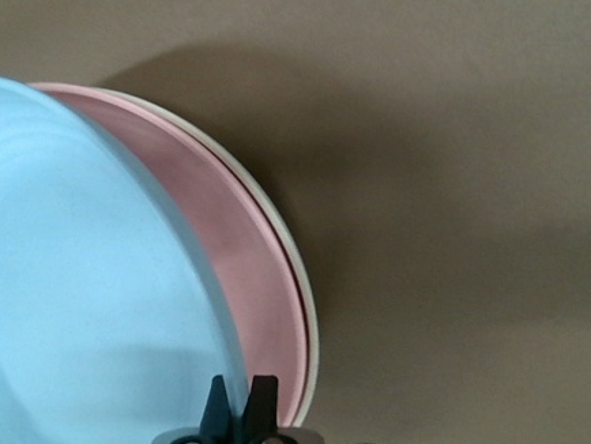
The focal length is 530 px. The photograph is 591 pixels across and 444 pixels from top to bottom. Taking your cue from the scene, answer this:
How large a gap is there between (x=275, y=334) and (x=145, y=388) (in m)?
0.065

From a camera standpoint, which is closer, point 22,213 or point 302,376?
point 302,376

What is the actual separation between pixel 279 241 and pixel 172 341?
0.060 meters

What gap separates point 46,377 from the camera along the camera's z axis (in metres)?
0.237

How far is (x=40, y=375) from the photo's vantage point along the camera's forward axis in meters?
0.238

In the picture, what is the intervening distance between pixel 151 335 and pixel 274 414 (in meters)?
0.093

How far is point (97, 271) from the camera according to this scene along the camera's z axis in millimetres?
216

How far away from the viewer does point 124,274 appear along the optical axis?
0.696ft

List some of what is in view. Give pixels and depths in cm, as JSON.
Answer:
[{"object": "light blue plate", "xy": [46, 292], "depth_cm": 22.8}, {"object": "pale pink plate", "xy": [241, 260], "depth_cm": 20.3}, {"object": "beige plate", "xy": [290, 260], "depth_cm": 20.0}]

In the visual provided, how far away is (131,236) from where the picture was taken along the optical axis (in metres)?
0.205

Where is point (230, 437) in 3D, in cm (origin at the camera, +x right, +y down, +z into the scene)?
(-1.6, 5.4, 13.3)

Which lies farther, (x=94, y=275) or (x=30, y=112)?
(x=94, y=275)

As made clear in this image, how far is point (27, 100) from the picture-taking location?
0.607ft

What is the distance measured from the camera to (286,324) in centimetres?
20.1

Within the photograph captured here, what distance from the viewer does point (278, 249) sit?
0.198 meters

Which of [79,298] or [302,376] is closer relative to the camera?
[302,376]

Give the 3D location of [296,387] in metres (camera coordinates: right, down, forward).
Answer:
(0.000, 0.062, 0.198)
